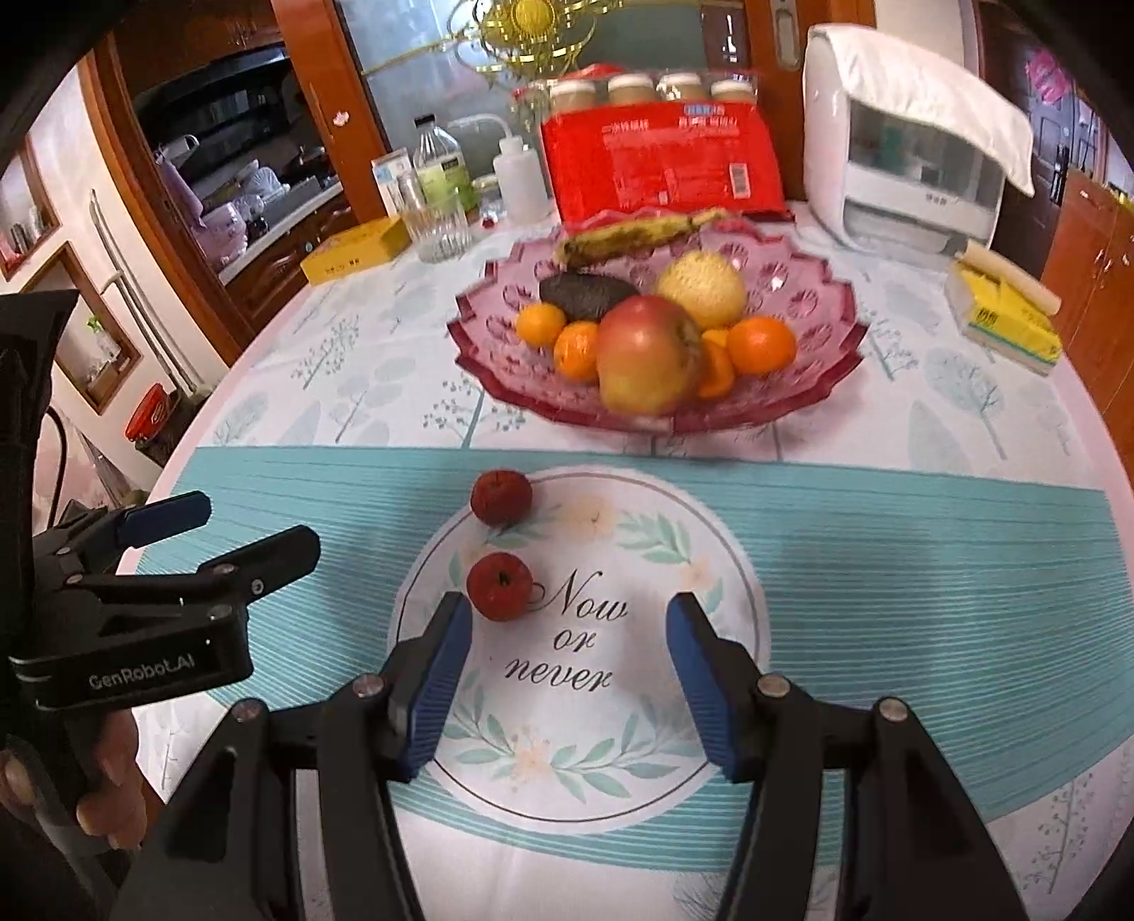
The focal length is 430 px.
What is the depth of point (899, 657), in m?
0.163
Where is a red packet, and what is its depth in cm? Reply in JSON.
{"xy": [660, 164], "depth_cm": 37.7}
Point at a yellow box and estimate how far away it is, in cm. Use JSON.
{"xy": [355, 252], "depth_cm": 52.4}
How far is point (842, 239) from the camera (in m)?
0.373
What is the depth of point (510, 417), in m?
0.301
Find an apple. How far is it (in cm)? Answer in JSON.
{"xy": [649, 355], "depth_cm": 20.1}
